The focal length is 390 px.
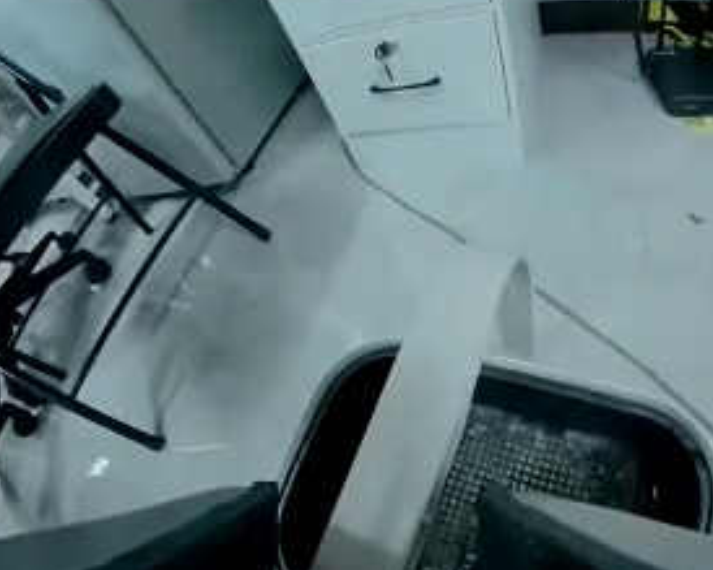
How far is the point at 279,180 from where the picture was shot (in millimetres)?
865

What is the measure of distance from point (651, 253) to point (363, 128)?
1.648 ft

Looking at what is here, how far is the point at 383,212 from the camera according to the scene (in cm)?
68.3

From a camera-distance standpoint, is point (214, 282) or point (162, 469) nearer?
point (162, 469)

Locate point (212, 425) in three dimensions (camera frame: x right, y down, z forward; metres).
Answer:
(-0.230, 0.222, 0.582)

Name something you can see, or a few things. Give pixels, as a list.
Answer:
- white handle (404,461)

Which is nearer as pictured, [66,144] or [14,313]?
[66,144]

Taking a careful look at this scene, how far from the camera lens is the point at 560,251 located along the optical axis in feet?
1.68

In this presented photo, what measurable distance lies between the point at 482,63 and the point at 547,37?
0.52 m

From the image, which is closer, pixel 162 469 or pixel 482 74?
pixel 482 74

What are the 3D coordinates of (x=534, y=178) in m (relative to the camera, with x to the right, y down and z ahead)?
(0.289, -0.175, 0.595)

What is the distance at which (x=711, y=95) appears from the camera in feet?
1.64

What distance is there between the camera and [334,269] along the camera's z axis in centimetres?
65.5

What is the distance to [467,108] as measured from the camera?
559 millimetres

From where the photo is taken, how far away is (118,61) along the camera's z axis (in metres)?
0.62

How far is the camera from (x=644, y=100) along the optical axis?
23.43 inches

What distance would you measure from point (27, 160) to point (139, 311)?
49.3 cm

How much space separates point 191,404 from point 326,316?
27.8 cm
